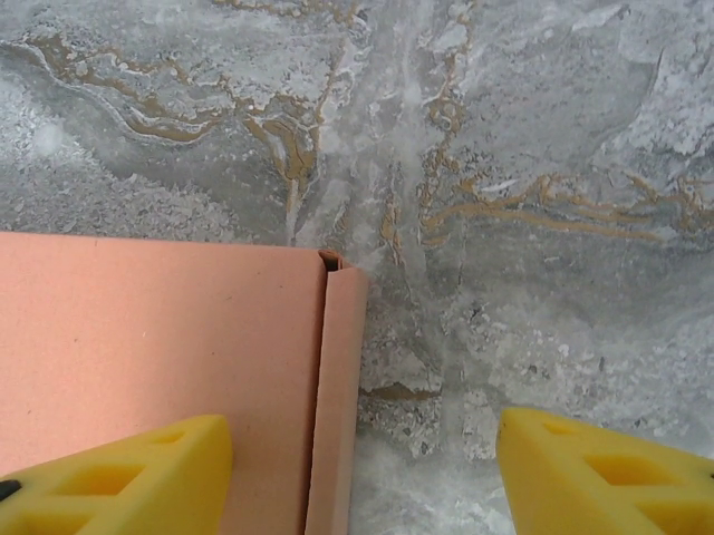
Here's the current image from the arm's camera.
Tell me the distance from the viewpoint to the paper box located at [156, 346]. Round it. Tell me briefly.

I'd say 10 cm.

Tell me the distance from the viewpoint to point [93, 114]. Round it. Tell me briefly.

I'd say 16 cm.

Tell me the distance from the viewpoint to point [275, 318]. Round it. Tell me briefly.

I'd say 9 cm.

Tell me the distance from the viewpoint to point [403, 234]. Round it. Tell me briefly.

I'd say 13 cm.

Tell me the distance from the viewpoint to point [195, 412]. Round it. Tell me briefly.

I'd say 9 cm.

